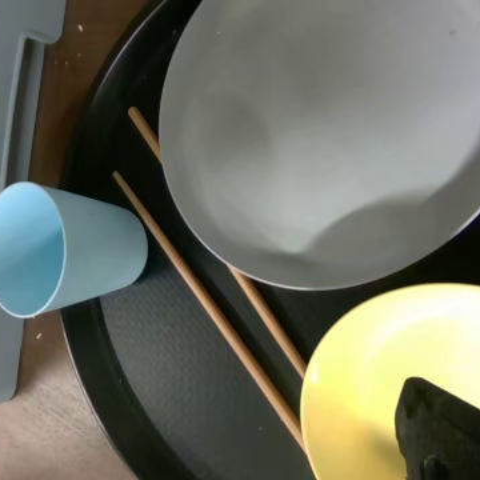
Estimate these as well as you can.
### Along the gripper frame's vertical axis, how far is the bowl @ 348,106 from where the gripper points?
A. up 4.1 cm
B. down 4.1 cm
A. up 4.1 cm

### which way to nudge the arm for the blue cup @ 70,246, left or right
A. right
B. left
B. left

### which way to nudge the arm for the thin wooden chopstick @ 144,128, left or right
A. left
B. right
A. left

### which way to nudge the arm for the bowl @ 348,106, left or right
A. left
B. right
B. right

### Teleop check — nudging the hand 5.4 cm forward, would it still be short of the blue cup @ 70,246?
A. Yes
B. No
A. Yes

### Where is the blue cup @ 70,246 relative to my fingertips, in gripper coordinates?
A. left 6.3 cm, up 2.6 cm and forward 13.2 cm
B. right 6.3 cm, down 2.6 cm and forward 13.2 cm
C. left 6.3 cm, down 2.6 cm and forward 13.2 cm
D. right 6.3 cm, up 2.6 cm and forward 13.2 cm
C. left 6.3 cm, down 2.6 cm and forward 13.2 cm

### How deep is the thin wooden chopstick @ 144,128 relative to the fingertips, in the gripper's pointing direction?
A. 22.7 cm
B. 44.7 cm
A. 22.7 cm

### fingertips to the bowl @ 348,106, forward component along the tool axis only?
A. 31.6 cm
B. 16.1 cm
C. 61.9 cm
B. 16.1 cm

